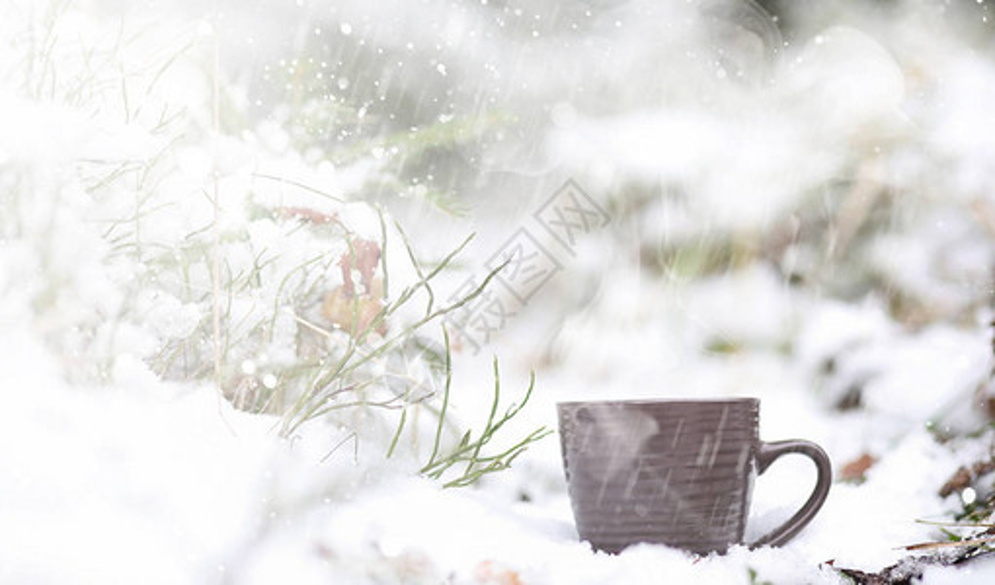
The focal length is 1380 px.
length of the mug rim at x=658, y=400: 93 mm
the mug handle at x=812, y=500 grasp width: 35 mm
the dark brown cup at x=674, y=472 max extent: 121 mm
